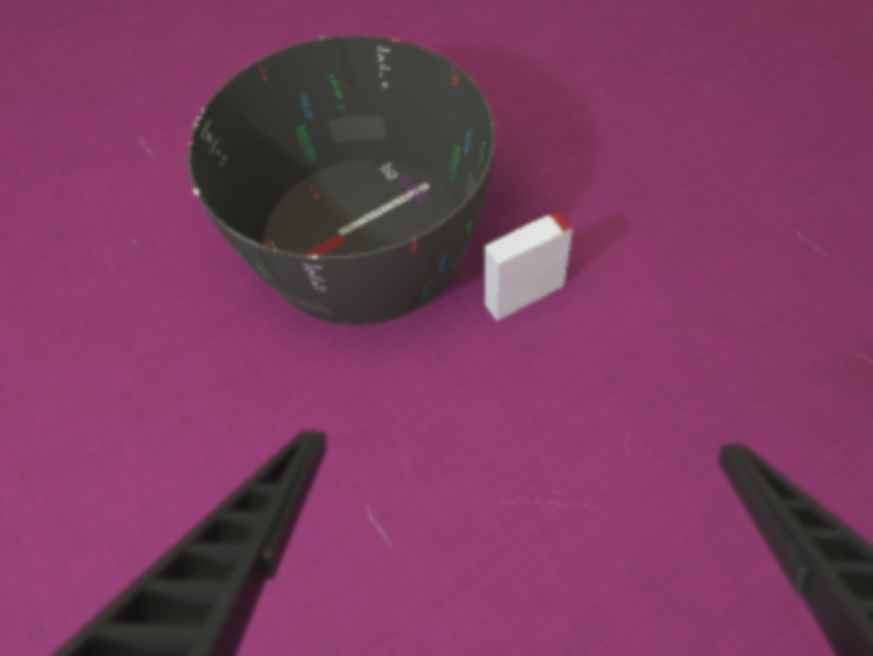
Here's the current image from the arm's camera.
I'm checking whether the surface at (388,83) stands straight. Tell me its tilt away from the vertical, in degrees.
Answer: 9°
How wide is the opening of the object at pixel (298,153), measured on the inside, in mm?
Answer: 142 millimetres
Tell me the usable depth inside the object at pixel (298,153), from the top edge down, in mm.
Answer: 78 millimetres
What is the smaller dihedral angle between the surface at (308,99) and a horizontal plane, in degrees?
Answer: 80°
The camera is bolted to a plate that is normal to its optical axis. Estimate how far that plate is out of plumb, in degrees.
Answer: 60°
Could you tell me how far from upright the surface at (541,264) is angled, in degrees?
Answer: 0°
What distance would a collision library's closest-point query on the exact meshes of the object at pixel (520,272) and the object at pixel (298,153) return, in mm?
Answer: 11 millimetres
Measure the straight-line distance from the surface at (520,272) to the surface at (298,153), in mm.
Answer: 156 millimetres
